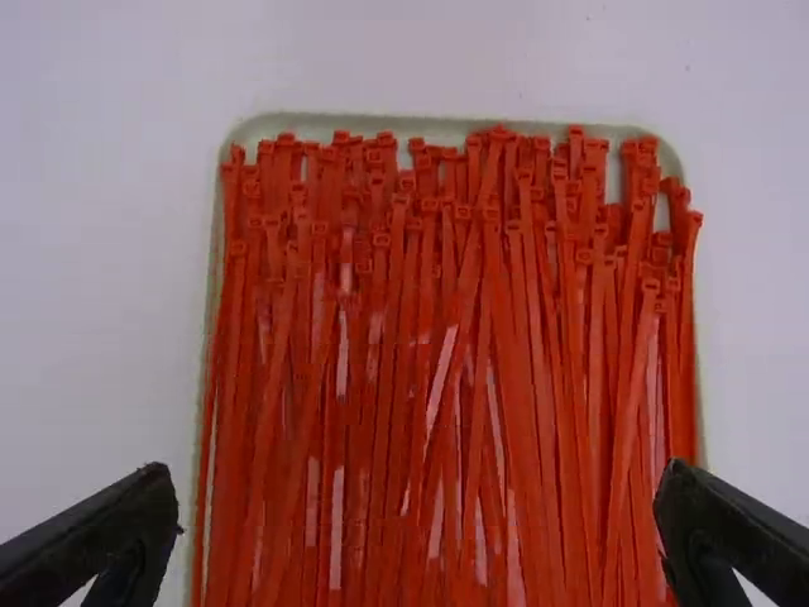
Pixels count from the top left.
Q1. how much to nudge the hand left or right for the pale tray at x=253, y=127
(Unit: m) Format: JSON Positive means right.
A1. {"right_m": -0.092}

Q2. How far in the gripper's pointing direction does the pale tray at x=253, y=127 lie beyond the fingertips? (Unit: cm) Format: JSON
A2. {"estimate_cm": 22.4}

